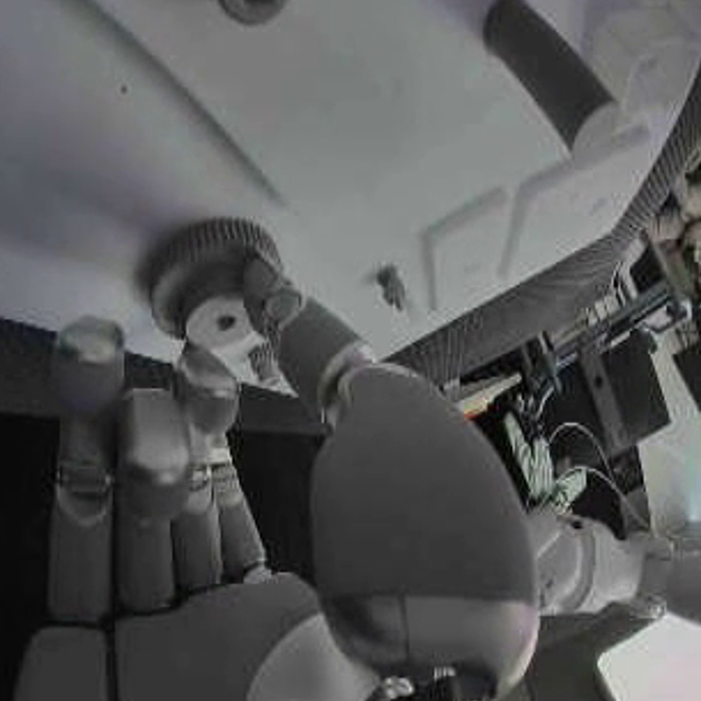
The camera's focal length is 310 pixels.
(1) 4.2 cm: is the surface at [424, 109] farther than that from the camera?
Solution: yes
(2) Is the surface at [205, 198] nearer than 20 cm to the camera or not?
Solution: yes
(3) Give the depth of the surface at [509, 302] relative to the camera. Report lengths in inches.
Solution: The camera is 14.0 in from the surface at [509, 302].
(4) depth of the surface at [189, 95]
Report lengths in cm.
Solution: Roughly 6.5 cm.
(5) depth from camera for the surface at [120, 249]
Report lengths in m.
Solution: 0.091 m.
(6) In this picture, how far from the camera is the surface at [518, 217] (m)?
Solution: Approximately 0.183 m.
